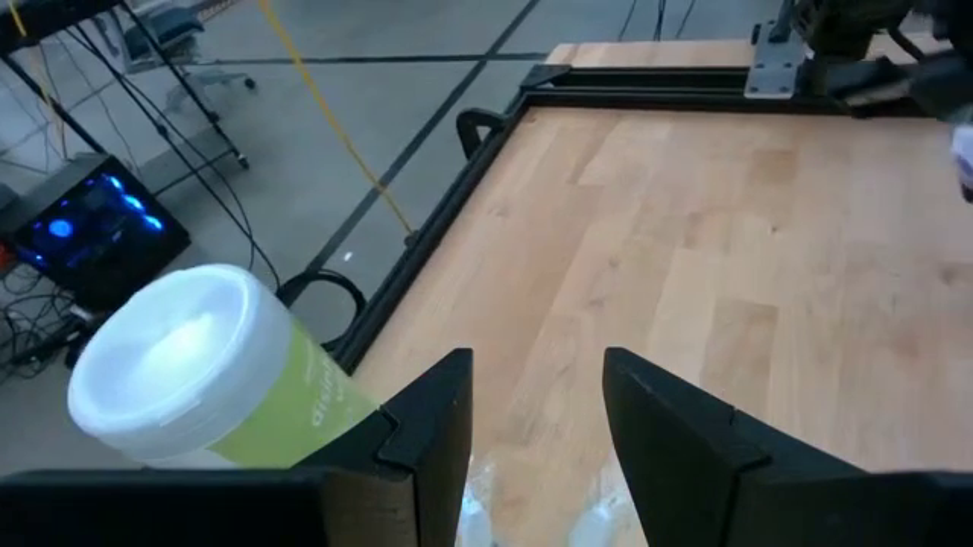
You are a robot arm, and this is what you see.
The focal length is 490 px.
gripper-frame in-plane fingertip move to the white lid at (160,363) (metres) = left by 0.173, then down by 0.066
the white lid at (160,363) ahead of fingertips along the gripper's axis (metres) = 0.114
